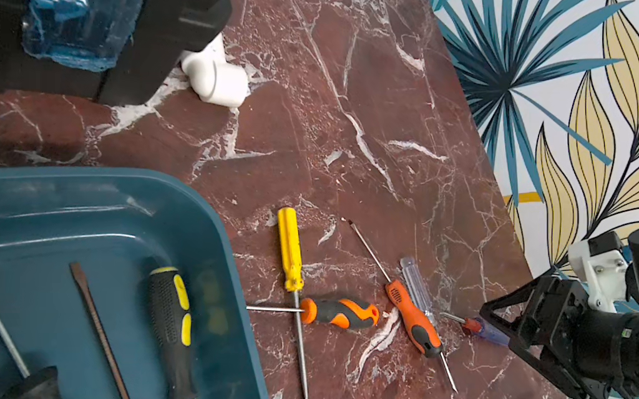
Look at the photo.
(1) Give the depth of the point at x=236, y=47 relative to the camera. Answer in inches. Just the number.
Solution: 17
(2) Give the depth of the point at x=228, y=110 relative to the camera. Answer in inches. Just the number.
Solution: 15
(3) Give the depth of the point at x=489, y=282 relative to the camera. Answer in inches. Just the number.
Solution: 22
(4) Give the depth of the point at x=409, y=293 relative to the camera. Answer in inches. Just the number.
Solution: 18
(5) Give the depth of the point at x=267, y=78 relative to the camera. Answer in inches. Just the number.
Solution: 17
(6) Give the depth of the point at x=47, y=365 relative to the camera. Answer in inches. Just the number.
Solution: 9
